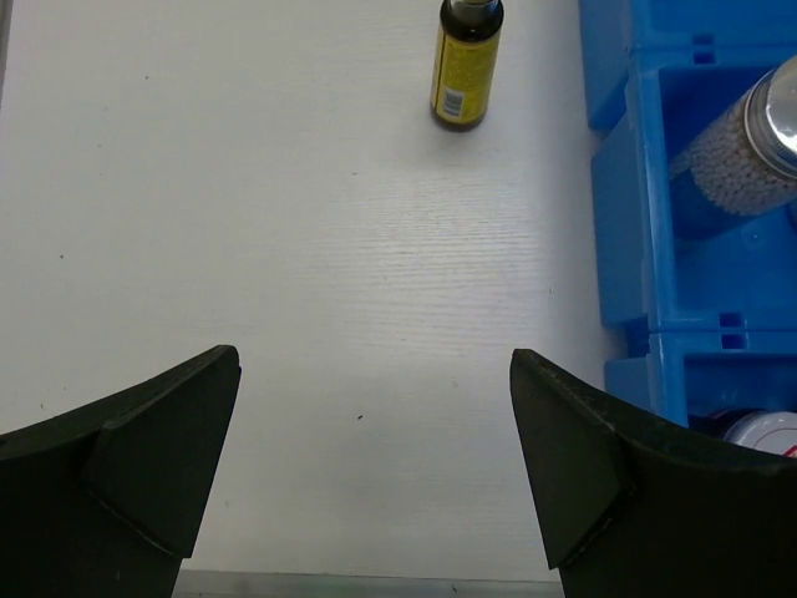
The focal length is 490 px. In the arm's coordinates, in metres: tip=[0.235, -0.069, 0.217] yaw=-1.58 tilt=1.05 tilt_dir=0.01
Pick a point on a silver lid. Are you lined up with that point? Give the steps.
Silver lid: at (770, 111)
Where the gripper would land if lowered vertically: (392, 375)
Offset right in the picture ≈ 0.171 m
Offset up in the picture ≈ 0.111 m
Picture right, in the arm's axes = (cos(yaw), sin(yaw)) = (cos(-1.58), sin(-1.58)) = (-0.009, -1.000)
Picture up, in the arm's axes = (-sin(yaw), cos(yaw)) = (1.000, -0.009)
Move = offset right * picture right + offset up * picture up = 0.171 * (-0.009, -1.000) + 0.111 * (1.000, -0.009) = (0.109, -0.172) m
Goal = tip + move = (0.235, -0.069) + (0.109, -0.172) = (0.344, -0.241) m
Length of the move = sqrt(0.109^2 + (-0.172)^2) = 0.204 m
Lined up (within 0.02 m)? 0.204 >= 0.02, so no
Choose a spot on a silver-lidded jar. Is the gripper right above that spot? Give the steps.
Silver-lidded jar: at (735, 173)
Where the gripper would land if lowered vertically: (392, 375)
Offset right in the picture ≈ 0.174 m
Offset up in the picture ≈ 0.096 m
Picture right, in the arm's axes = (cos(yaw), sin(yaw)) = (cos(-1.58), sin(-1.58)) = (-0.009, -1.000)
Picture up, in the arm's axes = (-sin(yaw), cos(yaw)) = (1.000, -0.009)
Move = offset right * picture right + offset up * picture up = 0.174 * (-0.009, -1.000) + 0.096 * (1.000, -0.009) = (0.094, -0.175) m
Goal = tip + move = (0.235, -0.069) + (0.094, -0.175) = (0.329, -0.244) m
Length of the move = sqrt(0.094^2 + (-0.175)^2) = 0.199 m
Lined up (within 0.02 m)? 0.199 >= 0.02, so no
